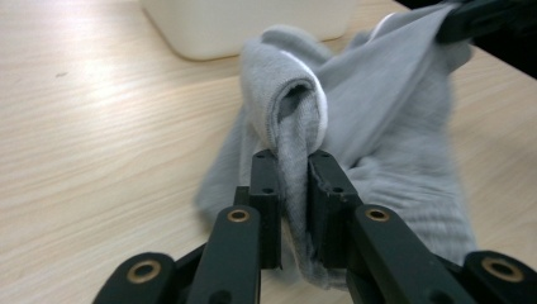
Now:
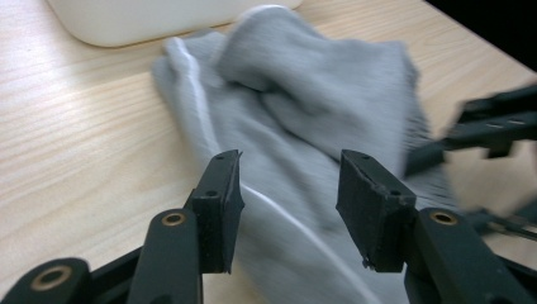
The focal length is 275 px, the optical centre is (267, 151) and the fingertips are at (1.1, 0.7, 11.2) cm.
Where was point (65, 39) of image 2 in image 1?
[168, 55]
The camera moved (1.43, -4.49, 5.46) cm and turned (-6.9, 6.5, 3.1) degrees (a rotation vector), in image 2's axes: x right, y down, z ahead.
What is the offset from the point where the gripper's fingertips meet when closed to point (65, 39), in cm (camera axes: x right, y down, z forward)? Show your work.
In image 1: (168, 55)
Lens distortion: small
Without the rotation = (168, 55) rotated by (6.9, -6.5, -3.1) degrees = (118, 17)
Parallax in x = 118 - 65 = 53 px
Pixels from centre = 118 - 267 = -149 px
Depth = (focal length * move right - pixels from centre * move ahead) / parallax = (275 * 1.43 - (-149) * 5.46) / 53 = (393.25 - (-813.54)) / 53 = 1206.79 / 53 = 22.8 cm
Right of the camera ≈ -16.9 cm
Down from the camera ≈ -9.4 cm
From the fingertips = (right, down, depth) - fingertips = (-16.9, -9.4, 22.8) - (1.1, 0.7, 11.2) = (-18.0, -10.1, 11.6) cm
Between the fingers? no
